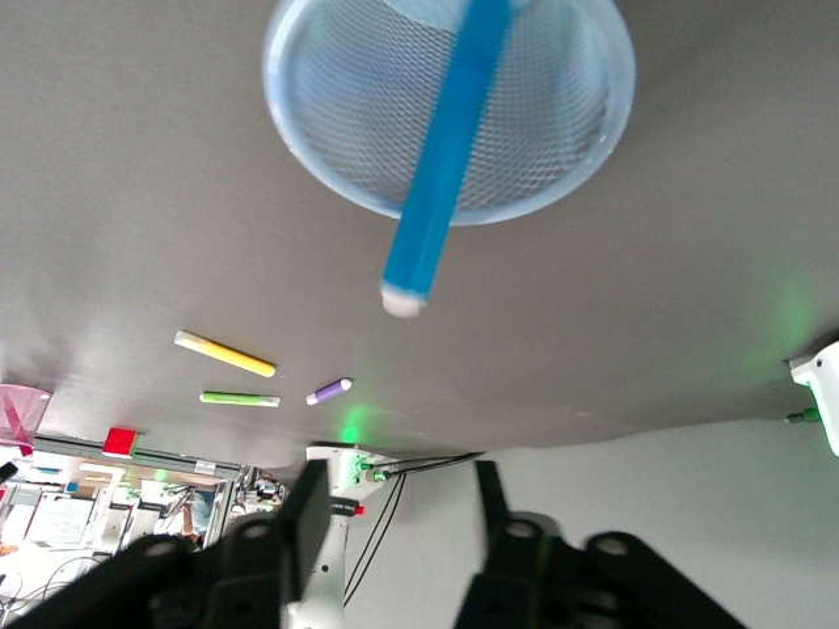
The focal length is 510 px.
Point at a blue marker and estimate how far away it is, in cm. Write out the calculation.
Position in the image: (446, 157)
Edge pixels: (423, 149), (468, 163)
Apparent span = sqrt((468 - 423)^2 + (163 - 149)^2) = 47 px
Real span: about 1.3 cm
Distance from the camera = focal length * real span / apparent span = 510 * 1.3 / 47 = 14.1 cm
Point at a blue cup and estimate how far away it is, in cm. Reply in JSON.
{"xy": [328, 118], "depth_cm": 14.8}
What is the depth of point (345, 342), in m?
0.556
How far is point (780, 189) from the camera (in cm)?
28.1
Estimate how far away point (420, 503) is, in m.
1.202
